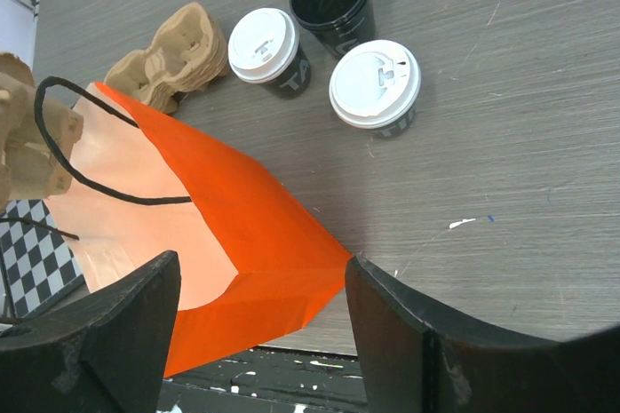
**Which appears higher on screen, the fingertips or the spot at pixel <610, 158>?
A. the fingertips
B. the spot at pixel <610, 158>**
B

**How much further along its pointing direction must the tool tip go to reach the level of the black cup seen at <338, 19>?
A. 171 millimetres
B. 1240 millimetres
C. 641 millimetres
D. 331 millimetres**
D

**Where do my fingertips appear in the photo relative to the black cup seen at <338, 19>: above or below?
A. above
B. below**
B

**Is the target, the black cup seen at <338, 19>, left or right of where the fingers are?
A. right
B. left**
A

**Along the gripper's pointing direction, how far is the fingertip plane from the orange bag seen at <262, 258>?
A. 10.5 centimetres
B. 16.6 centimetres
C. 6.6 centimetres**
C

